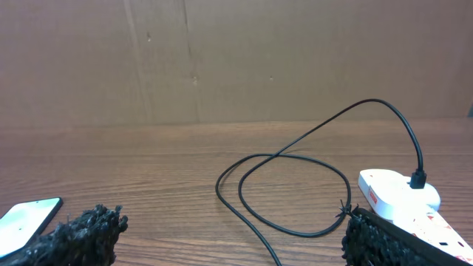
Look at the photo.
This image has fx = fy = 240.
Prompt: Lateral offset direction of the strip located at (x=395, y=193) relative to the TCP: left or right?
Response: The strip located at (x=395, y=193)? right.

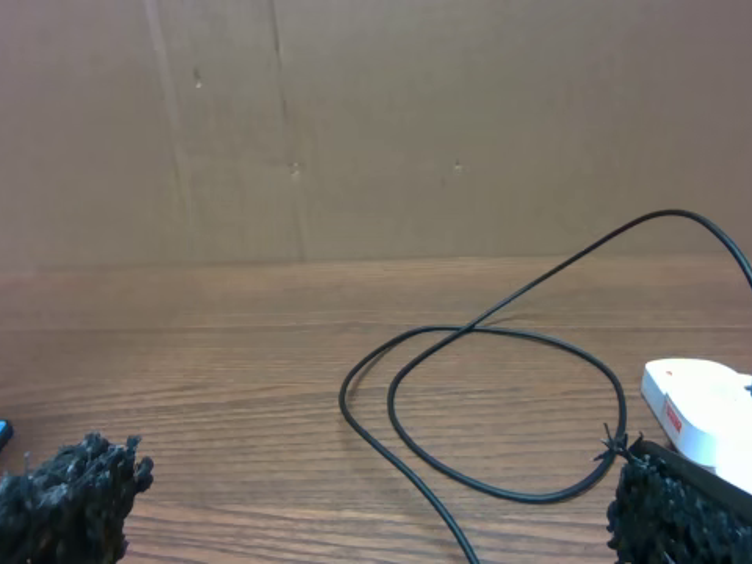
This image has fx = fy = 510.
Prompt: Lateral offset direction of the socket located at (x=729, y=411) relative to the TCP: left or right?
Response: The socket located at (x=729, y=411)? right.

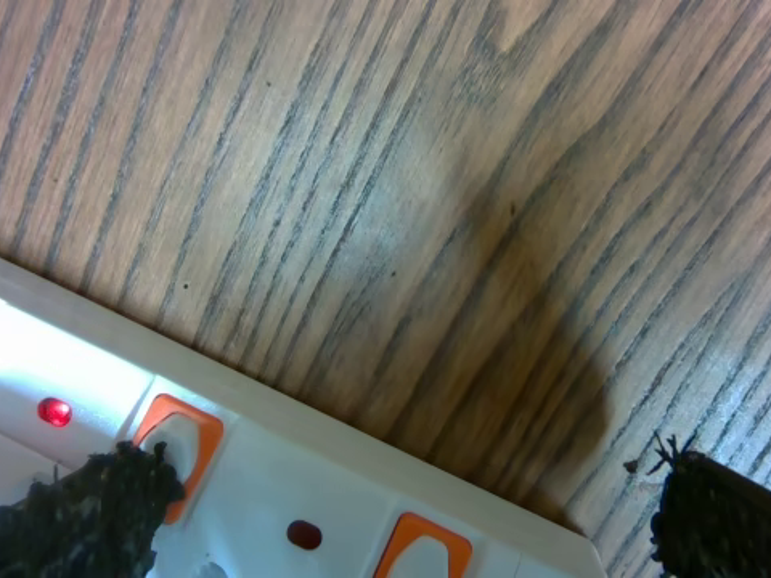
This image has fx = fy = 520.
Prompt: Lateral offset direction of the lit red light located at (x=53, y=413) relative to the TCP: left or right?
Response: The lit red light located at (x=53, y=413)? left.

